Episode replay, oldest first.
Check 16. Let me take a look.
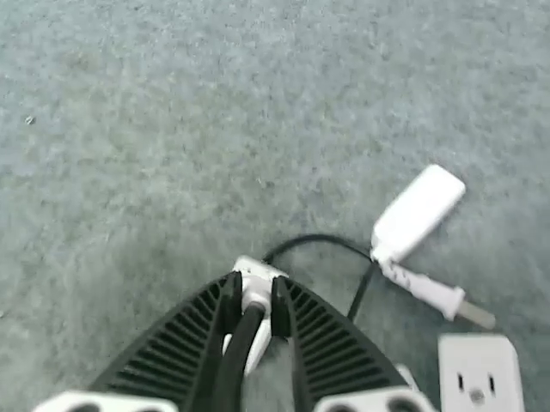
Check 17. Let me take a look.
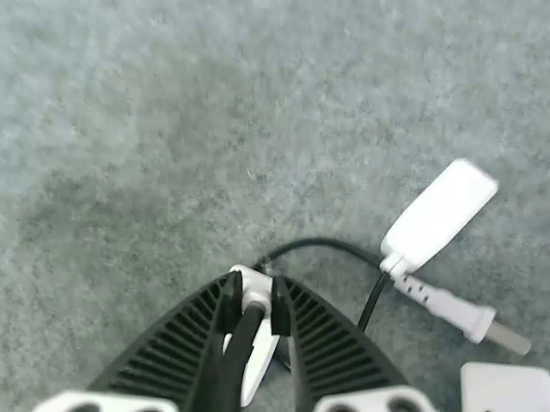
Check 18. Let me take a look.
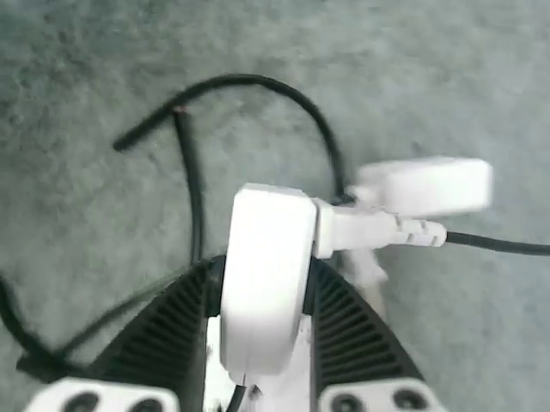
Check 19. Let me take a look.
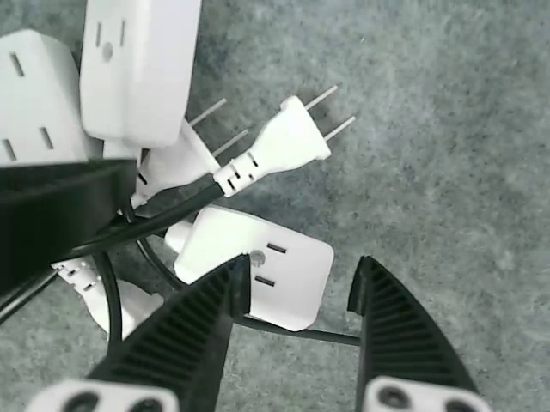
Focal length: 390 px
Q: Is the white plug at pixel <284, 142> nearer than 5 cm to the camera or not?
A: no
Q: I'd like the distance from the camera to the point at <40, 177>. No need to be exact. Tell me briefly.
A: Approximately 9 cm.
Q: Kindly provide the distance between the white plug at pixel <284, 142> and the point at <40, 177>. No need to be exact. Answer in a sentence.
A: It comes to 7 cm.
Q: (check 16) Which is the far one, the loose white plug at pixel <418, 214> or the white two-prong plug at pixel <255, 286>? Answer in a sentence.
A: It's the loose white plug.
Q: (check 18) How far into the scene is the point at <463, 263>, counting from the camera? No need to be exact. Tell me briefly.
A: About 21 cm from the camera.
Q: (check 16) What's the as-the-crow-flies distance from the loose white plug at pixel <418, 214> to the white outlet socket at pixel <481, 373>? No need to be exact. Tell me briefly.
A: Close to 8 cm.
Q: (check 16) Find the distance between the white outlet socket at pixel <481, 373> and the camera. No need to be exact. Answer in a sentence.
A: The camera is 17 cm from the white outlet socket at pixel <481, 373>.
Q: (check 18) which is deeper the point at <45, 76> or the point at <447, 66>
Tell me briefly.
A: Looks like the point at <447, 66>.
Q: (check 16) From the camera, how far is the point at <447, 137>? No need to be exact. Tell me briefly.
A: 23 cm.
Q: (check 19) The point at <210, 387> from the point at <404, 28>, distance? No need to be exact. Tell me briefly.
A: 13 cm
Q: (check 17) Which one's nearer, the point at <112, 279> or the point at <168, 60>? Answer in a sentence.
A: That's the point at <112, 279>.
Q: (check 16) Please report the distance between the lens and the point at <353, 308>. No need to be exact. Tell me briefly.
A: 20 cm, roughly.
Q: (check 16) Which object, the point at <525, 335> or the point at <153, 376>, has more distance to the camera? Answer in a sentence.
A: I'd go with the point at <525, 335>.
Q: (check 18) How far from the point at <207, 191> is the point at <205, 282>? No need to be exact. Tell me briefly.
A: 6 cm
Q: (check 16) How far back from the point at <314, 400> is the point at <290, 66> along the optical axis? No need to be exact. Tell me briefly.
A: By about 18 cm.
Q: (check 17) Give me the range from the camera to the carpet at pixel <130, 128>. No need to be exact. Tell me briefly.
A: Roughly 21 cm.
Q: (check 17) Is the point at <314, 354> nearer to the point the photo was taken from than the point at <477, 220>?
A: yes
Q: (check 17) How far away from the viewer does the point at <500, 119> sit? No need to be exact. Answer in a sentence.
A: Its depth is about 19 cm.
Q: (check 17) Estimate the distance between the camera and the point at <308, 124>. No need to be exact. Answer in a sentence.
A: It's roughly 20 cm from the lens.
